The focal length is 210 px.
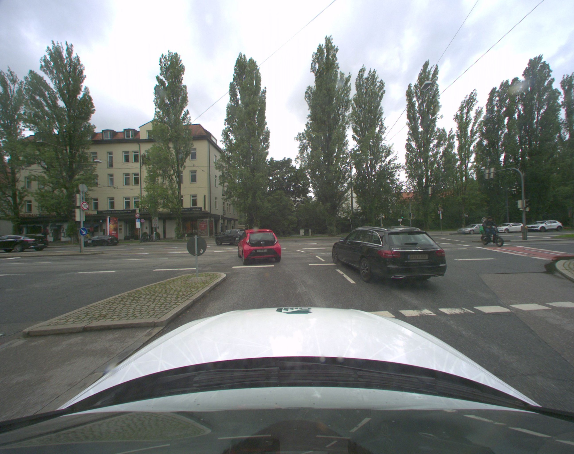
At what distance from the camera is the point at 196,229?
39.3 metres

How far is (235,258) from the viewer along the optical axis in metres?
11.0

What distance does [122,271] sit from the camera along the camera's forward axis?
838cm

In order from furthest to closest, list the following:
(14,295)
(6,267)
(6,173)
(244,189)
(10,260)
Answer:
(6,173), (244,189), (10,260), (6,267), (14,295)

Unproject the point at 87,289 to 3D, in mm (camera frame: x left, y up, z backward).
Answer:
(5581, -1726, -5892)

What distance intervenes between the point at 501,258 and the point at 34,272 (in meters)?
19.0

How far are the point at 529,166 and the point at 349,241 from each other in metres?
52.7

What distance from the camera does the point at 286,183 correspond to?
4658 cm

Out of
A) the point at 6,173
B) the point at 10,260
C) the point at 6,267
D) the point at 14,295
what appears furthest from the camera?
the point at 6,173

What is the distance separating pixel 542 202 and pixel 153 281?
59980 mm

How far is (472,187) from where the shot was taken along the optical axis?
43.6 meters

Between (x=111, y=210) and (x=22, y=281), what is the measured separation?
38.5 metres

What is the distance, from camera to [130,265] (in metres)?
9.74

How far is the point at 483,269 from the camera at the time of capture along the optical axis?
683cm

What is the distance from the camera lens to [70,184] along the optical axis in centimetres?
3119

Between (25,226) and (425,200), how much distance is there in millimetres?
72445

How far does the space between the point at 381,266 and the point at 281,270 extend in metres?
3.58

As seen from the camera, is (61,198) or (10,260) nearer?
(10,260)

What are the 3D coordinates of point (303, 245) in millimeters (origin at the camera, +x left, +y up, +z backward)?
(-1004, -1603, -18017)

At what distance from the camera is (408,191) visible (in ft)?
131

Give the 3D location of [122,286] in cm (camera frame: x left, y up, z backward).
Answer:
(484, -171, -615)

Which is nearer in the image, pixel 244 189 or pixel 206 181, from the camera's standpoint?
pixel 244 189

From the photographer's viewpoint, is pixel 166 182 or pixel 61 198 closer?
pixel 61 198
